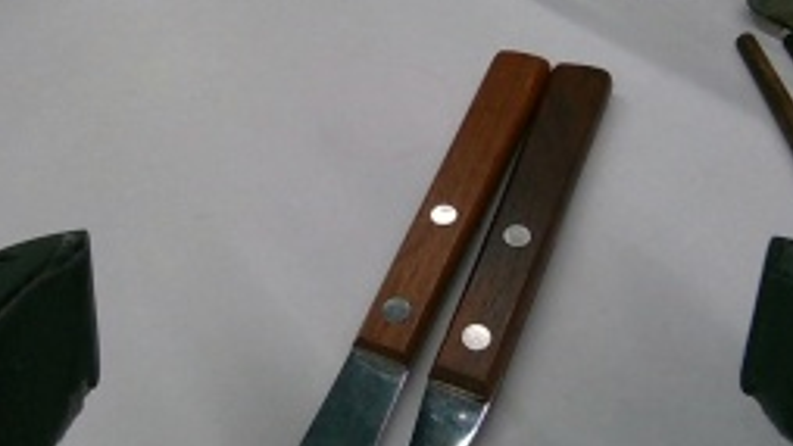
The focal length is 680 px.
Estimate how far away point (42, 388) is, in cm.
7.1
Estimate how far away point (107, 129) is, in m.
0.20
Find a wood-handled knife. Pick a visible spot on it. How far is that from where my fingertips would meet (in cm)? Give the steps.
Where the fingertips would meet: pixel (403, 242), depth ≈ 11.2 cm
Wood-handled knife: pixel (476, 350), depth ≈ 13.4 cm
Ahead = object depth - fingertip depth = 13.4 - 11.2 = 2.2 cm
Right of the fingertips ≈ 1.6 cm
Down from the fingertips ≈ 2.3 cm
Distance = √(ahead² + right² + down²) = √(2.2² + 1.6² + 2.3²) = 3.6 cm
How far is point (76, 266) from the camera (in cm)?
7.7
